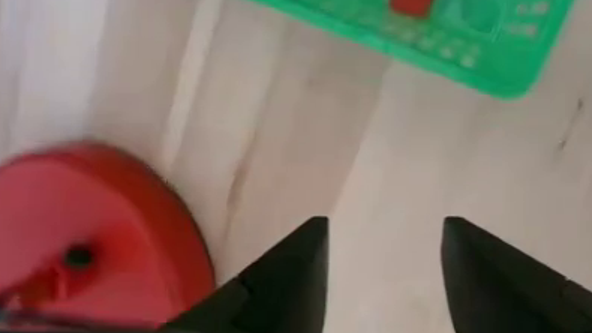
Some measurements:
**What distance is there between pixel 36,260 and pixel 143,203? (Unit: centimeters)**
6.8 cm

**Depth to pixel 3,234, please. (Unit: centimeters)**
26.2 cm

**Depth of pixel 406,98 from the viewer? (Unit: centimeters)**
19.8 cm

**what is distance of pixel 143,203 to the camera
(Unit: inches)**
9.3 in

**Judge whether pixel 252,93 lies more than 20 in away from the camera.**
no

